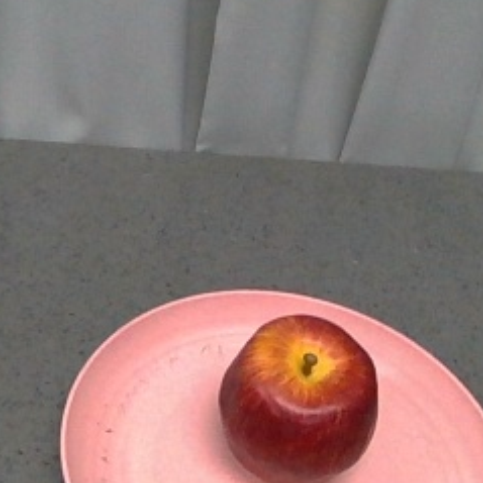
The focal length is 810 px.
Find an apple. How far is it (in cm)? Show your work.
Pixel: (298, 389)
Edge pixels: (240, 462), (359, 344)
Size in the image = sqrt((359 - 240)**2 + (462 - 344)**2) = 168 px
Actual size ~ 8.3 cm
Distance = focal length * actual size / size in the image = 810 * 8.3 / 168 = 40.0 cm
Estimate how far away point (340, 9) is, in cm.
64.1
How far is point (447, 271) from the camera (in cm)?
59.0
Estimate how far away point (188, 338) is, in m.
0.49
